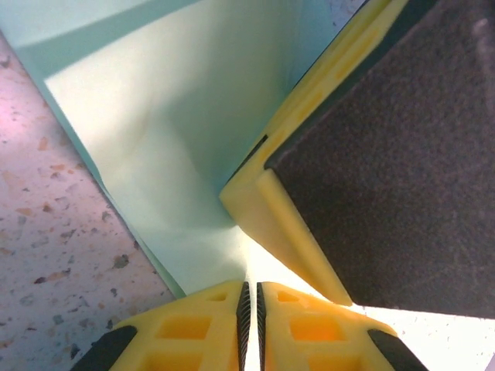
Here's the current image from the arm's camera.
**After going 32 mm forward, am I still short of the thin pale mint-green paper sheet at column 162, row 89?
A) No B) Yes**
A

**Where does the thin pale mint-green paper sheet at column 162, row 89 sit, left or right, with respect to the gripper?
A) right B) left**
B

